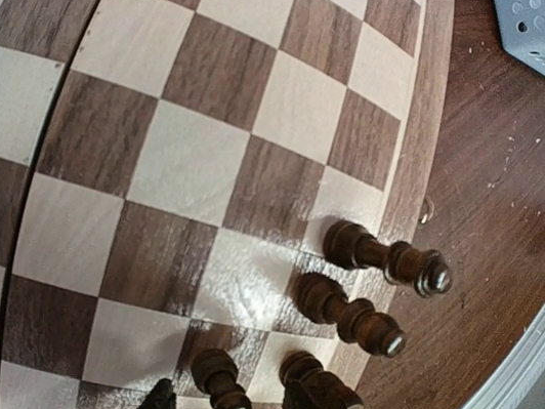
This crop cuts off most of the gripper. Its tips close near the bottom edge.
the dark pawn @ (213, 368) offset from fingertips along pointing direction - 1 centimetre
